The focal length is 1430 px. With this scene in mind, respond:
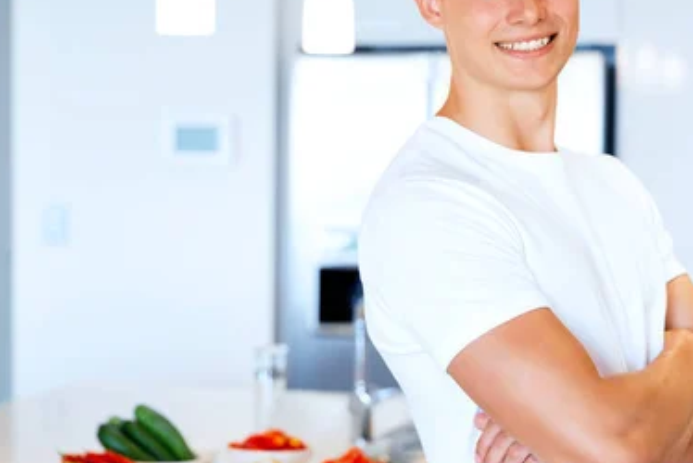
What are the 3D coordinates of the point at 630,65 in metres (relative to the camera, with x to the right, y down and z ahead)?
(0.88, -0.51, 4.43)

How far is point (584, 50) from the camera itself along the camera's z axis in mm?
4408

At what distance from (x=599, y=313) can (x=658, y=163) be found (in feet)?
10.1

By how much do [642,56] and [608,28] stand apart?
0.13 metres

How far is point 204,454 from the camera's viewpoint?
2684mm

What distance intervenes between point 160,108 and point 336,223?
2.28 feet

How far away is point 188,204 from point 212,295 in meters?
0.31

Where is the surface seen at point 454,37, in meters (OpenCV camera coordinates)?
(0.12, -0.21, 1.53)

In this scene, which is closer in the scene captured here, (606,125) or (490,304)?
(490,304)

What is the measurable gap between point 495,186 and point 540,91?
0.12 meters

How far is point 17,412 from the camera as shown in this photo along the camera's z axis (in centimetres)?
334

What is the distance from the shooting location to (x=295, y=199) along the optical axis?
4571 mm

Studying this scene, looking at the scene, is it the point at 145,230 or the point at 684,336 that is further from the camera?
the point at 145,230

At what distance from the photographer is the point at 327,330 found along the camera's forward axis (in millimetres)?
4556

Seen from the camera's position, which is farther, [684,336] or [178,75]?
[178,75]

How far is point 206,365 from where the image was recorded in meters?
4.67

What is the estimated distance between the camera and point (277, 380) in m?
3.32

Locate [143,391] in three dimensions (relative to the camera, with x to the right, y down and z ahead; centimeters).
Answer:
(-54, 42, 377)

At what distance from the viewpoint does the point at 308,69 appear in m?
4.51

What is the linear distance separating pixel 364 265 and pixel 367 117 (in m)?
3.08

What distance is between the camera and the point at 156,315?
15.4 ft
